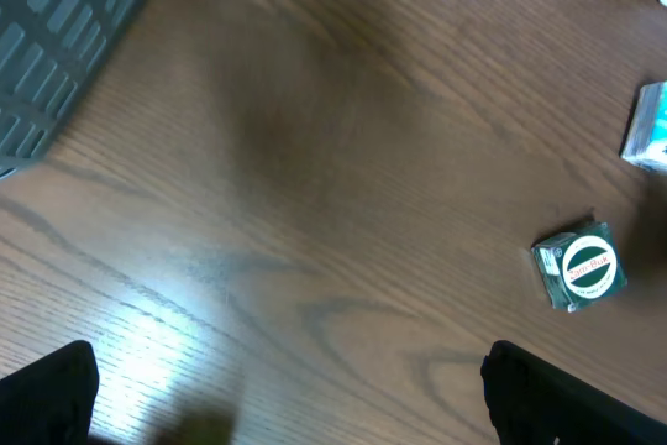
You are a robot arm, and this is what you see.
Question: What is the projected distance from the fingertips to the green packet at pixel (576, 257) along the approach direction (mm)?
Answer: Estimated 233 millimetres.

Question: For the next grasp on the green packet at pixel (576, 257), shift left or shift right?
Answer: Right!

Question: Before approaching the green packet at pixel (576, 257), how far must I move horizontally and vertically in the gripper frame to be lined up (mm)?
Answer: It's 256 millimetres right and 110 millimetres down.

